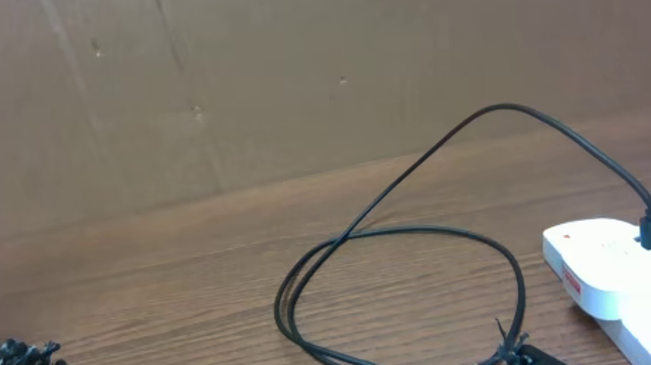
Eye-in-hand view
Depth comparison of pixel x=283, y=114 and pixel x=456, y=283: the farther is pixel x=283, y=114.
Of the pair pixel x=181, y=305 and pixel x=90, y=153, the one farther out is pixel x=90, y=153.
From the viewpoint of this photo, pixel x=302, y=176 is 64.3 centimetres away.
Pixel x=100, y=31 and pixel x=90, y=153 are 16.9 centimetres apart.
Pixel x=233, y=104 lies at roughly 60.6 centimetres from the camera.
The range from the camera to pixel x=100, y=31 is 56.3 centimetres.
